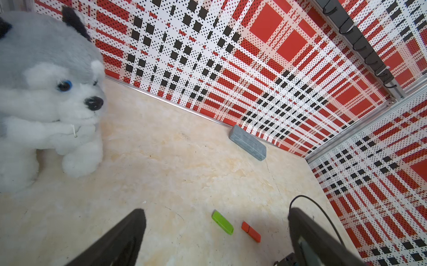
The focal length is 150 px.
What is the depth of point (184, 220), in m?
0.315
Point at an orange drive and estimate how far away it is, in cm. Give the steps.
Position in the image: (250, 231)
Edges: (242, 224), (260, 240)
Apparent size = √((260 − 242)² + (240 − 224)²) = 24 px
Physical size ≈ 5.9 cm
Depth = focal length × physical size ÷ apparent size = 150 × 5.9 ÷ 24 = 36.9 cm
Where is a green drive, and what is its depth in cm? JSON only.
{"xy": [222, 221], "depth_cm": 34.8}
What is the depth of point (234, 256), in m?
0.323
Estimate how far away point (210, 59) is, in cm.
48.6
